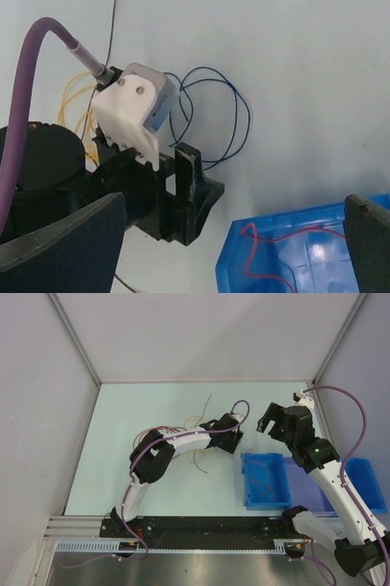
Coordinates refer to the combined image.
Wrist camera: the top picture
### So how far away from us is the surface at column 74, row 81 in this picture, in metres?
I'd say 0.543 m.

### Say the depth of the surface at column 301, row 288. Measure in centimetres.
36.3 cm from the camera.

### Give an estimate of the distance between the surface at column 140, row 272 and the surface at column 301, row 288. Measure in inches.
Close to 7.5 in.

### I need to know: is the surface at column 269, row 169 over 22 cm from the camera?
Yes.

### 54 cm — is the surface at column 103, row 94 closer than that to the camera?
Yes.

